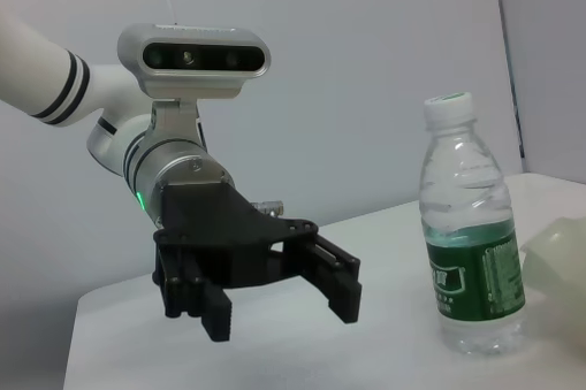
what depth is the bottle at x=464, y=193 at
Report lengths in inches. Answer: Roughly 18.1 in.
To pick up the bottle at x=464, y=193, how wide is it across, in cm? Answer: About 5.8 cm.
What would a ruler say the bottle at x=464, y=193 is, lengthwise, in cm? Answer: Around 17.8 cm long.
